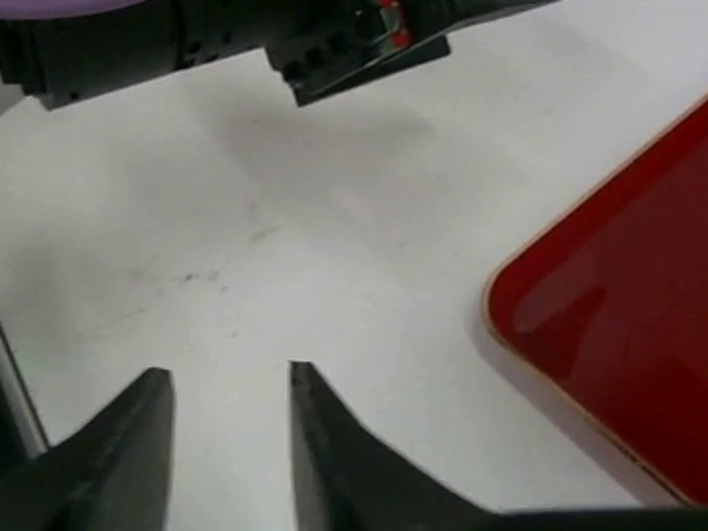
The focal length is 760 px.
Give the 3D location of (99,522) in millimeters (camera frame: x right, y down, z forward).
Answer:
(-28, 28, 79)

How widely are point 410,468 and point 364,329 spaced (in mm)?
287

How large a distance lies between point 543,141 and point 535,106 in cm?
2.7

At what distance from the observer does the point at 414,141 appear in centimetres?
44.2

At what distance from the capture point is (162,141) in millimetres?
509

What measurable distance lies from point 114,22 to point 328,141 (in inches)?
9.05

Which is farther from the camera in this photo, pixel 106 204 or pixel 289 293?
pixel 106 204

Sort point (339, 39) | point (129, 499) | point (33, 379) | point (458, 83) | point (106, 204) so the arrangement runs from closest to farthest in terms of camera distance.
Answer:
point (129, 499) → point (339, 39) → point (33, 379) → point (458, 83) → point (106, 204)

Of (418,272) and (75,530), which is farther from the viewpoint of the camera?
(418,272)

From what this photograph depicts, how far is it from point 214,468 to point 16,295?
20.1 centimetres

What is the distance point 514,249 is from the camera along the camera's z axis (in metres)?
0.383

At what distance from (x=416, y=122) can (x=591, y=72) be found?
97 mm

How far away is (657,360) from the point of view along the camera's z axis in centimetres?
33.2

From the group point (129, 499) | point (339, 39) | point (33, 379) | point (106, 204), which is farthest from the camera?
point (106, 204)

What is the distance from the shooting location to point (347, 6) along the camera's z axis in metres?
0.269

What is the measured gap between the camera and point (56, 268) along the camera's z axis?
46.8 cm

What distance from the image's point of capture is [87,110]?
55.8 cm

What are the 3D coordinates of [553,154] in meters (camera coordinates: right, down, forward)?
(0.102, -0.057, 0.409)

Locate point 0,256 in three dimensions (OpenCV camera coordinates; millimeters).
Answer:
(-241, -6, 492)

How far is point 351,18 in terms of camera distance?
0.889 ft

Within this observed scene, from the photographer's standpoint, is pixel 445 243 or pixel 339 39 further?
pixel 445 243

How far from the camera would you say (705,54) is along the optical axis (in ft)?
1.374

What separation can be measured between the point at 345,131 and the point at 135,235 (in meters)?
0.145
